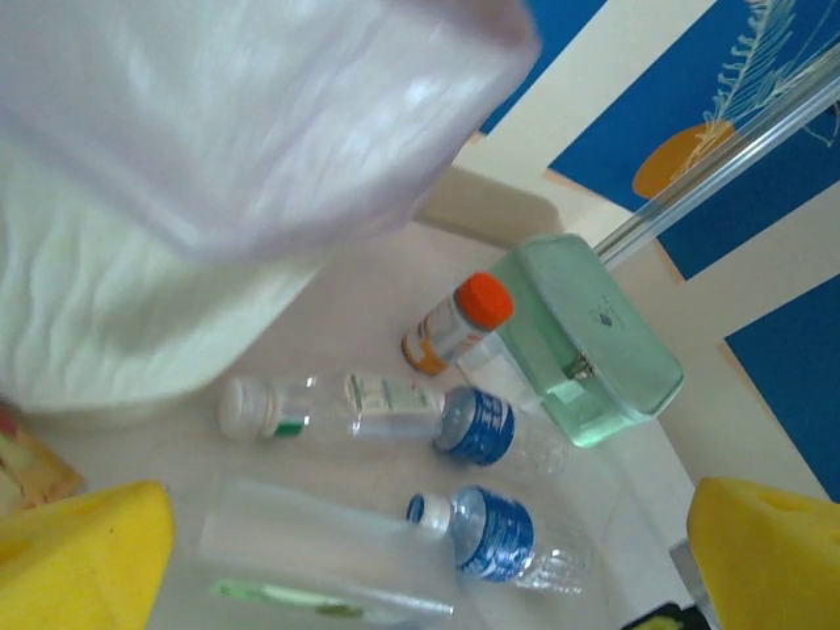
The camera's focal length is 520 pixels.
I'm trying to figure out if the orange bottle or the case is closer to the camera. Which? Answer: the orange bottle
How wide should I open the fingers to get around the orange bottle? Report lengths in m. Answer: 0.049 metres
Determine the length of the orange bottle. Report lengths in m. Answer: 0.119 metres
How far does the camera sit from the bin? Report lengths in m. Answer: 0.215 metres
